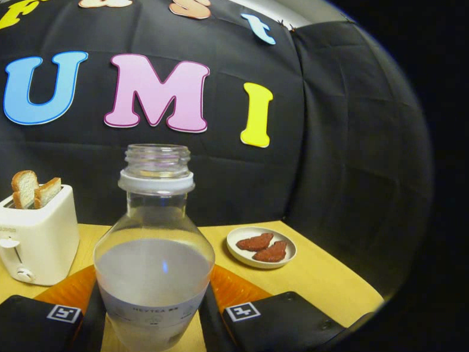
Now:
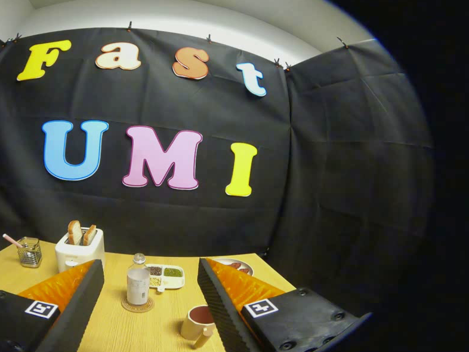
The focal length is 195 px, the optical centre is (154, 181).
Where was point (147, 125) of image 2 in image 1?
[139, 53]
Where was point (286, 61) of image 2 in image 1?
[290, 24]
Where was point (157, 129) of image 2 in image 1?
[152, 58]
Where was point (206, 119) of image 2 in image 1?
[212, 54]
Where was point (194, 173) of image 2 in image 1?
[201, 111]
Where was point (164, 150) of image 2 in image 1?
[161, 81]
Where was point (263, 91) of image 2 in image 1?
[272, 40]
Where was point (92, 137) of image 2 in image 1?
[66, 69]
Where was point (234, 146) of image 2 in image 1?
[248, 86]
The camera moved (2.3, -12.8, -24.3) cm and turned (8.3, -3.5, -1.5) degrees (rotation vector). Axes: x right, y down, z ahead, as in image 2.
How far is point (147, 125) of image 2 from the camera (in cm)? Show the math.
In image 1: (139, 53)
Lens distortion: too large to triangulate
Depth by eye ≈ 83.6 cm
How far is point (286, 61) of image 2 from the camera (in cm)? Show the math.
In image 1: (290, 24)
Lens distortion: too large to triangulate
Depth by eye ≈ 90.7 cm
